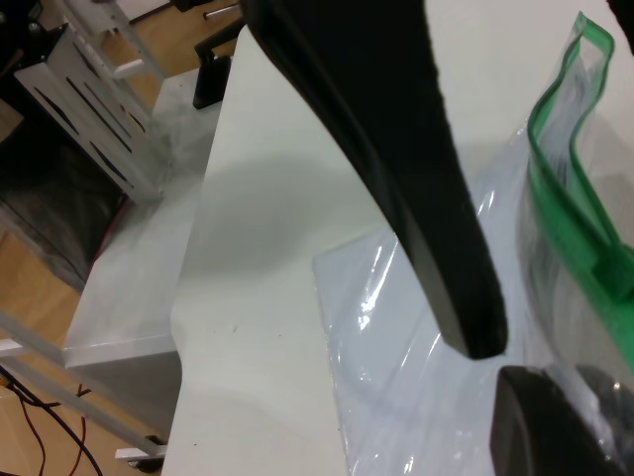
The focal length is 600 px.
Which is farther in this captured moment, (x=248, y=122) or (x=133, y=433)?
(x=133, y=433)

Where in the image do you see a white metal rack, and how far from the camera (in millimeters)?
(90,99), 1043 millimeters

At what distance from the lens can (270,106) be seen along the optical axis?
55.6 cm

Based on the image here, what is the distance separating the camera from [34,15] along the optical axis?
3.410ft

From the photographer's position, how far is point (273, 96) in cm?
56.4

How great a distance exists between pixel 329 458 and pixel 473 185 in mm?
192

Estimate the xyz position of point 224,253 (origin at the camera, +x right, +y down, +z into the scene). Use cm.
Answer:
(-6.7, 0.8, 46.4)

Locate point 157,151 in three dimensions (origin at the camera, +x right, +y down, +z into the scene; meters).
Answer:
(-0.307, -0.182, 1.201)

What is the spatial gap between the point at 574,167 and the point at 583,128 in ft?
0.141

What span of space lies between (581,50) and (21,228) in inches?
41.58

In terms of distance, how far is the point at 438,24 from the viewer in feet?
1.697

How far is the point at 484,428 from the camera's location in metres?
0.302

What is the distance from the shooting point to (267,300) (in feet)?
1.362

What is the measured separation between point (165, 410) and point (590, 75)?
2.882 ft

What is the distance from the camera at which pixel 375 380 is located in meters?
0.344

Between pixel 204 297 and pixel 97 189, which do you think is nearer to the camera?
pixel 204 297

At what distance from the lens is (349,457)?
12.76 inches

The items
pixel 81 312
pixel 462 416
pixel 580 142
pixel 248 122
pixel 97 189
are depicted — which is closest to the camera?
pixel 462 416
